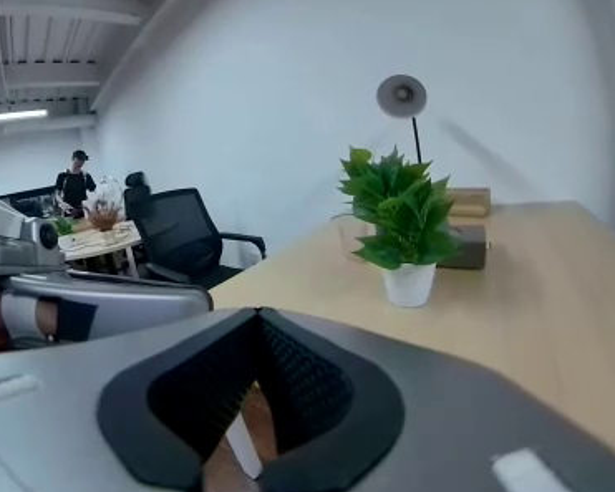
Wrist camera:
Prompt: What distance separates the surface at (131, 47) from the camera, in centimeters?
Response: About 148.6cm.

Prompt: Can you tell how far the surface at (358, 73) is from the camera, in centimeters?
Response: 89.5cm or so.

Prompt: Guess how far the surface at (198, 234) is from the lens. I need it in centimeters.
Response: 124.1cm, roughly.

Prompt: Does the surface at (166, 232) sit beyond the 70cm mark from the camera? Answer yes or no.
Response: Yes.

